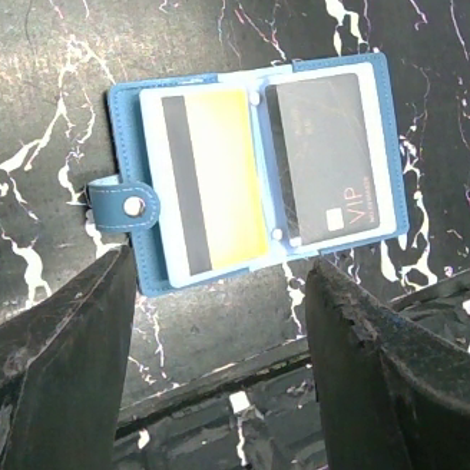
What's the real length of the black card @ column 318, row 121, longest dimension?
[A] 3.3 inches
[B] 6.1 inches
A
Which one is closer up, the black card @ column 318, row 121 or the blue card holder @ column 123, row 201?
[A] the black card
[B] the blue card holder
B
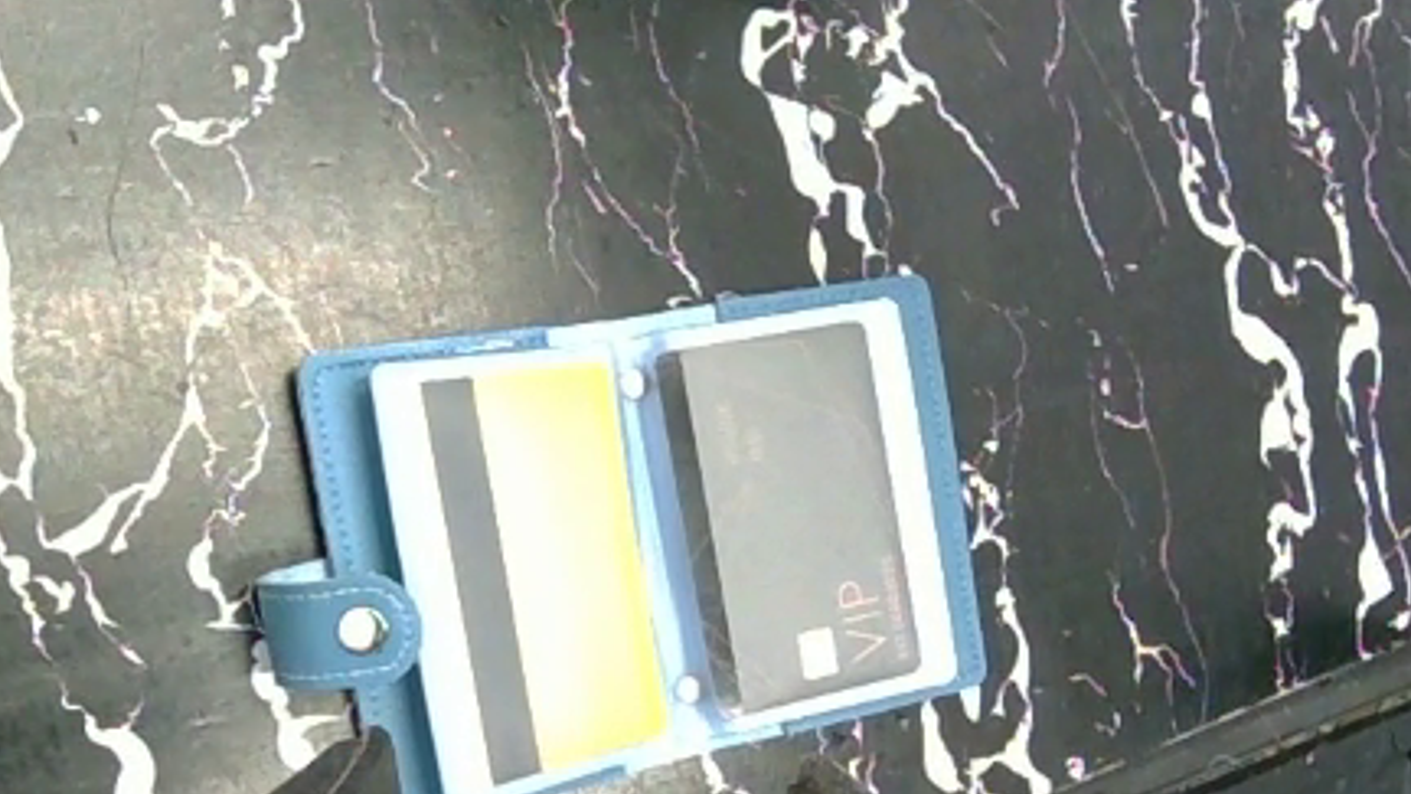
What's the real length of the dark credit card @ column 775, row 426, longest dimension?
[A] 6.2 inches
[B] 3.3 inches
B
Which one is closer up, the dark credit card @ column 775, row 426 or the card holder @ column 364, row 625?
[A] the card holder
[B] the dark credit card
A
